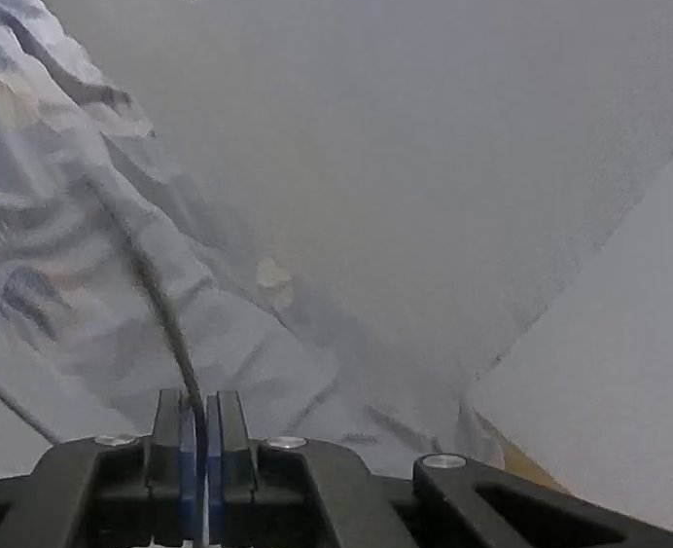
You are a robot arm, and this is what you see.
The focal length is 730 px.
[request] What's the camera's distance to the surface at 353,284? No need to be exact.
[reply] 1.6 m.
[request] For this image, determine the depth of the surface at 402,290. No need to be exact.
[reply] 1.7 m.
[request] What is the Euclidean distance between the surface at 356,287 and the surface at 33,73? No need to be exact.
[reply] 0.9 m.
